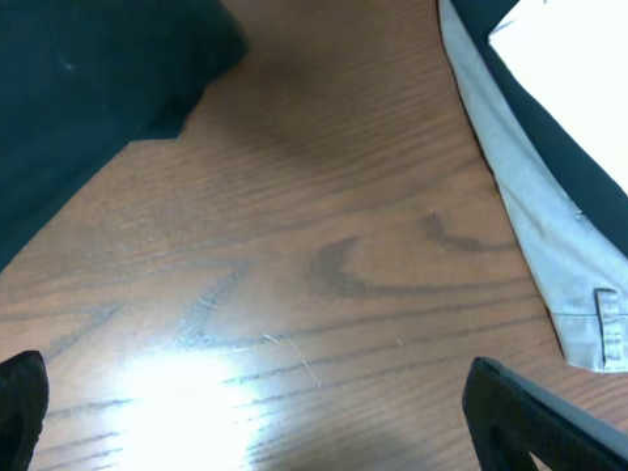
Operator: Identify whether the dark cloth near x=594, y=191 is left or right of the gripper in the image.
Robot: Right
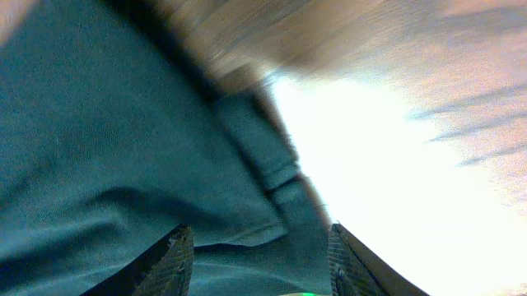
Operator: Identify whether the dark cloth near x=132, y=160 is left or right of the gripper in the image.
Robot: Left
